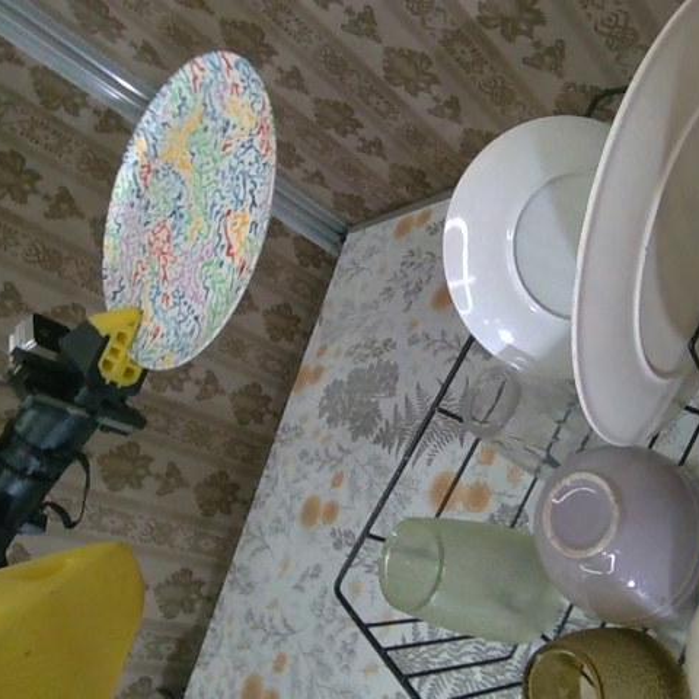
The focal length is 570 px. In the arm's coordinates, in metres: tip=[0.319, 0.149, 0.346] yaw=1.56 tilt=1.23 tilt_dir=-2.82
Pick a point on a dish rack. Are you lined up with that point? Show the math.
Dish rack: pixel (436, 663)
Where the gripper would land, going straight down: right of the image
Gap right in the image ≈ -0.295 m
Gap up in the image ≈ 0.055 m
Image right, in the arm's axes = (cos(yaw), sin(yaw)) = (cos(1.56), sin(1.56)) = (0.011, 1.000)
Image up, in the arm's axes = (-sin(yaw), cos(yaw)) = (-1.000, 0.011)
Move = gap right · image right + gap up · image up = -0.295 · (0.011, 1.000) + 0.055 · (-1.000, 0.011) = (-0.058, -0.294) m
Target = tip + move = (0.319, 0.149) + (-0.058, -0.294) = (0.261, -0.145) m
Distance to move = √((-0.058)² + (-0.294)²) = 0.300 m
Lined up (within 0.02 m)? 0.300 ≥ 0.02, so no
